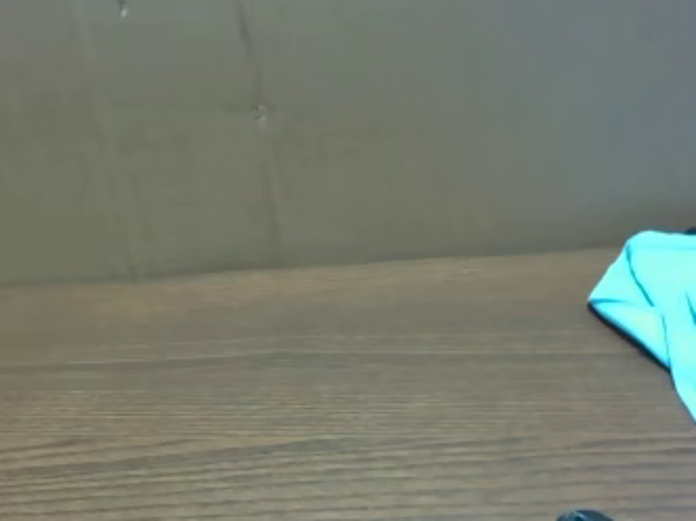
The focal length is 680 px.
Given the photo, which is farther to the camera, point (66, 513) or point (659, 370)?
point (659, 370)

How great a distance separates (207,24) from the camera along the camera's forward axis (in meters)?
0.568

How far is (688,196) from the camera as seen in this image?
2.068 feet

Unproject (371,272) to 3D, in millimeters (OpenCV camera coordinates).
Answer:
(18, 11, 622)

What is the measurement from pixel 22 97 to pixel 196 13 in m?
0.180

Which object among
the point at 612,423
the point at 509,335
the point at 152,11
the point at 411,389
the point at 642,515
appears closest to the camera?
the point at 642,515

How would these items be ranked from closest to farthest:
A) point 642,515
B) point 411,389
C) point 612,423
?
1. point 642,515
2. point 612,423
3. point 411,389

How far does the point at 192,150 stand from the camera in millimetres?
611

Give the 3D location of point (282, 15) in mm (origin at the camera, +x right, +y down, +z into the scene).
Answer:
(-55, -200, 568)

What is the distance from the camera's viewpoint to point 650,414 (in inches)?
16.28

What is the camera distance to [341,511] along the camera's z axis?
1.155ft

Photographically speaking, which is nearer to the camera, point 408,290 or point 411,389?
point 411,389

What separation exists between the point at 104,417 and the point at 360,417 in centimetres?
17.3

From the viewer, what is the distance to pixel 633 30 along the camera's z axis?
0.578 metres

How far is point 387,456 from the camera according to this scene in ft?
1.279

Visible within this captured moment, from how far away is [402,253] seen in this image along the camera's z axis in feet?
2.137

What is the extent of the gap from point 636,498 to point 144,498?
253 mm

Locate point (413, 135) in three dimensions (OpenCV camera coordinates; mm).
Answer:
(52, -106, 609)

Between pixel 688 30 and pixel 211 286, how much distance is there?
0.432 metres

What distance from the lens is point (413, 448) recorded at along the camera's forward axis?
15.61 inches

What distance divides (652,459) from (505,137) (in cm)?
31.0

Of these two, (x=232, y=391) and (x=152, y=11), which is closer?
(x=232, y=391)

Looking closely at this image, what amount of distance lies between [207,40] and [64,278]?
0.278 metres
